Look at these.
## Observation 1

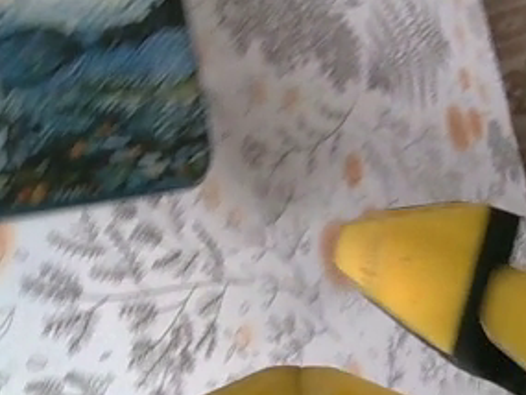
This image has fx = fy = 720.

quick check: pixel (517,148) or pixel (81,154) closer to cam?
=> Pixel (81,154) is closer.
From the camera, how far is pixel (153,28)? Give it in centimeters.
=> 21.4 cm from the camera.
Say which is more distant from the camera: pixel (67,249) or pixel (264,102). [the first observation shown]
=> Pixel (264,102), by depth.
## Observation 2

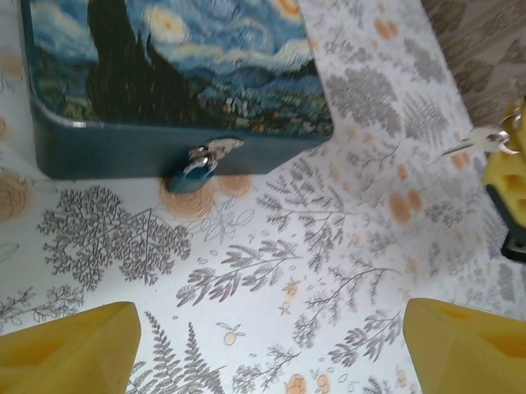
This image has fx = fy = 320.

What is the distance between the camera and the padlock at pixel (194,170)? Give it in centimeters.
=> Close to 20.1 cm.
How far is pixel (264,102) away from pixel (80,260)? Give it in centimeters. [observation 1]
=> About 14.5 cm.
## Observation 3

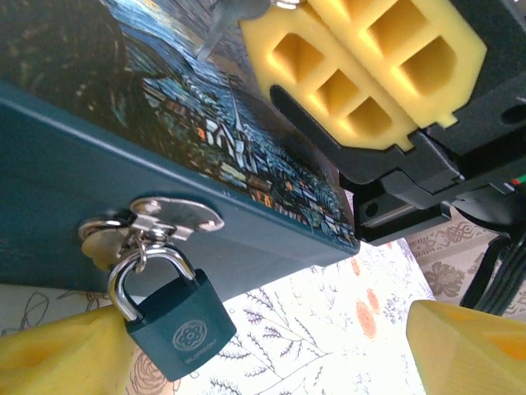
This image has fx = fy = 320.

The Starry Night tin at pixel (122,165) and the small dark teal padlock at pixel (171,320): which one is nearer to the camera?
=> The Starry Night tin, I think.
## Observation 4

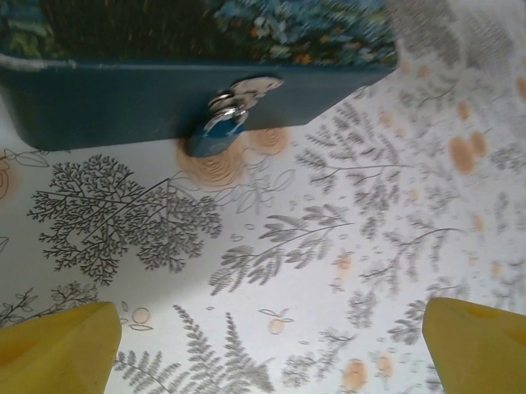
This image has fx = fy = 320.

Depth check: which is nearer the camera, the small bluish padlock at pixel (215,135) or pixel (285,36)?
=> Looks like pixel (285,36).
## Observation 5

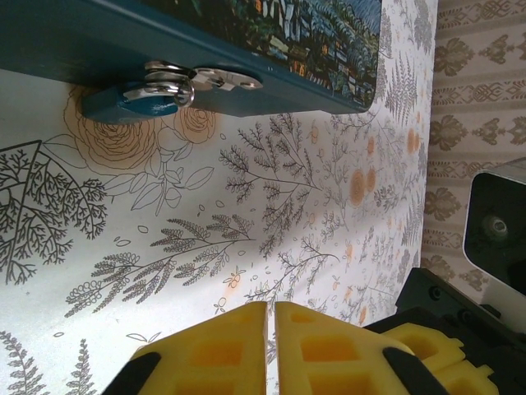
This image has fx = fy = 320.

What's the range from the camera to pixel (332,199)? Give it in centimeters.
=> That's 29.1 cm.
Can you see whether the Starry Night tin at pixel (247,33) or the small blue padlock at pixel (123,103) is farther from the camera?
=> The small blue padlock is deeper.
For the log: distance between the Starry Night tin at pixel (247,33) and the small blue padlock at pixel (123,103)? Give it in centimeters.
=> Somewhere around 5.0 cm.
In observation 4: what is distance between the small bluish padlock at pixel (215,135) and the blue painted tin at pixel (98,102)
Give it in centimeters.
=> Estimated: 5.8 cm.
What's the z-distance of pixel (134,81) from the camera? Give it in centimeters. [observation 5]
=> Roughly 10.1 cm from the viewpoint.
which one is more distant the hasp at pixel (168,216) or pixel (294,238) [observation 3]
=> Looks like pixel (294,238).
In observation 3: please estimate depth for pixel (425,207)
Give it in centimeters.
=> Around 9.6 cm.
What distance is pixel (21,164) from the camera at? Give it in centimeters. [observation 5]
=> Somewhere near 10.4 cm.
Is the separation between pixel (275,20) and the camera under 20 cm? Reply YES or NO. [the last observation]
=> YES
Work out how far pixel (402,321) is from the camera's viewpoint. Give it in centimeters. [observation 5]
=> 12.5 cm or so.
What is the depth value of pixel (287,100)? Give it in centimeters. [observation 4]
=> It's 15.8 cm away.
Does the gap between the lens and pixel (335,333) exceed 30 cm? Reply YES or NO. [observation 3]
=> NO
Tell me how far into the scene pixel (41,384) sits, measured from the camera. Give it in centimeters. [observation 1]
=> Roughly 25.3 cm from the viewpoint.
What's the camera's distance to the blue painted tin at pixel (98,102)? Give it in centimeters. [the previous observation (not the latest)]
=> 11.0 cm from the camera.
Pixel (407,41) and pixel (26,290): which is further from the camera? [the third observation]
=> Pixel (26,290), by depth.
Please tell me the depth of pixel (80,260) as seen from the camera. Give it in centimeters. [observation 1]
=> Looks like 27.2 cm.
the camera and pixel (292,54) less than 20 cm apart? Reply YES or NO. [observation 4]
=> YES
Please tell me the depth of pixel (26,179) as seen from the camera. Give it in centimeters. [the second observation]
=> It's 17.4 cm away.
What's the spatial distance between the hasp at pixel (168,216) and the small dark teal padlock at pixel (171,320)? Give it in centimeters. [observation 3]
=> Somewhere around 2.9 cm.
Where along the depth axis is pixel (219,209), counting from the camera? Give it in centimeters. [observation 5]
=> It's about 17.8 cm away.
